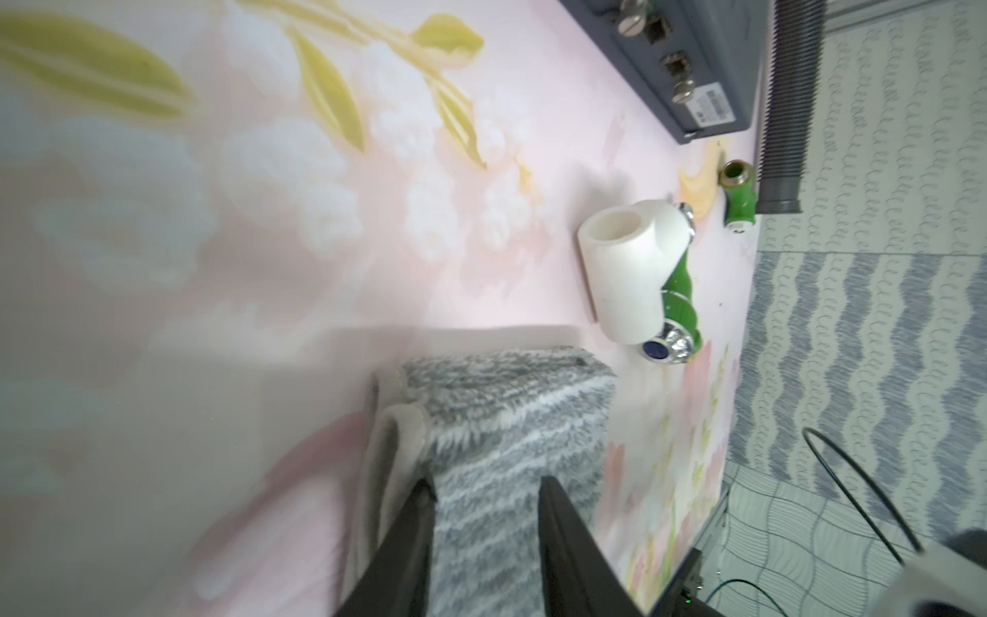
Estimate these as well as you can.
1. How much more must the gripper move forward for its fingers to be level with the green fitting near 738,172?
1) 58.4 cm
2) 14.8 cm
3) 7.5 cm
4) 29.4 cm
4
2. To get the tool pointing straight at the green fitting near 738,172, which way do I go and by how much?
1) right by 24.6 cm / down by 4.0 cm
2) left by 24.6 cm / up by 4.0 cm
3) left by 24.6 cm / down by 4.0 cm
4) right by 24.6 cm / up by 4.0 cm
4
